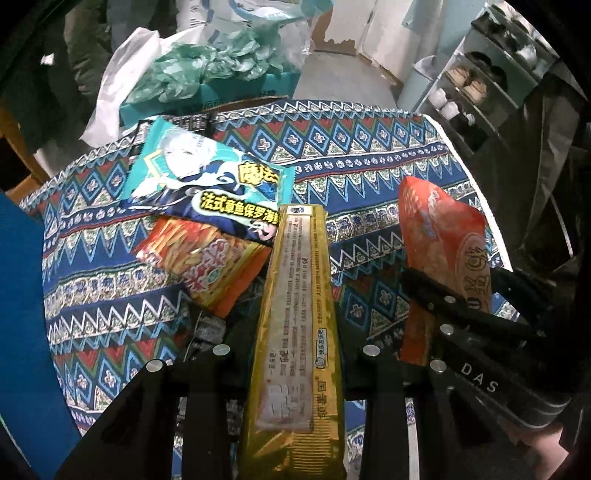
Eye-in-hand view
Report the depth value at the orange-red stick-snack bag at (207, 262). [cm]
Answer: roughly 16.1 cm
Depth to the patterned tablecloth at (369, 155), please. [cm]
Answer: roughly 27.9 cm
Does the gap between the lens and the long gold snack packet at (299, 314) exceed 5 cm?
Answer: yes
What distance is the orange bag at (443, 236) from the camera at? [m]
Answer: roughly 0.136 m
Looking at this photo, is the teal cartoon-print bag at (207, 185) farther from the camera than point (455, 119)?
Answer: no
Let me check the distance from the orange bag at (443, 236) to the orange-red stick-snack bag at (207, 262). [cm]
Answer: roughly 17.4 cm
